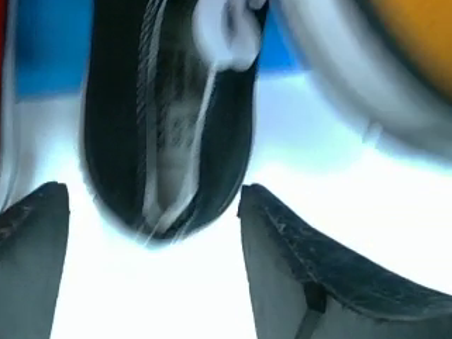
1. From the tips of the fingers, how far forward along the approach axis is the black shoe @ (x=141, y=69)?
About 3.6 centimetres.
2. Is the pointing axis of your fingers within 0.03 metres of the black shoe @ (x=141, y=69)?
Yes.
